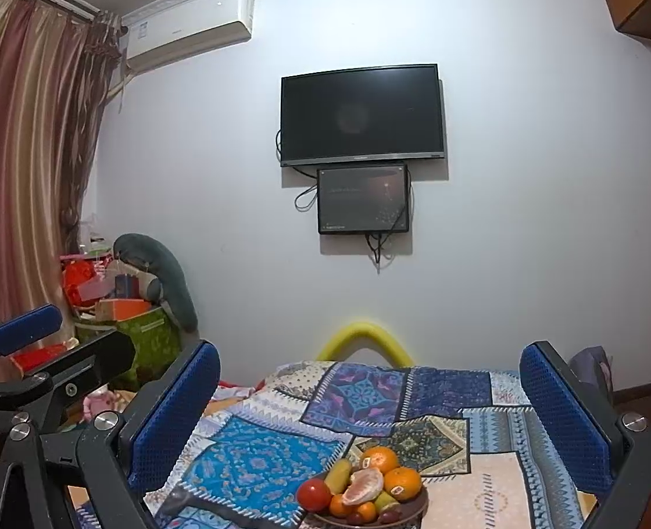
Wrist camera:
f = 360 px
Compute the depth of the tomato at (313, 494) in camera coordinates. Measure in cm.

42.6 cm.

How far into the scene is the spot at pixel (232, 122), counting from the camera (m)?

1.676 m.

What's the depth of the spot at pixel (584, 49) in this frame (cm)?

118.6 cm.

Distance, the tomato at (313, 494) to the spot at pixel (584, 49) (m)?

2.025 m.

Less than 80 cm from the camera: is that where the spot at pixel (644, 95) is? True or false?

False.

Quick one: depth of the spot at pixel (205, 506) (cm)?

45.5 cm.

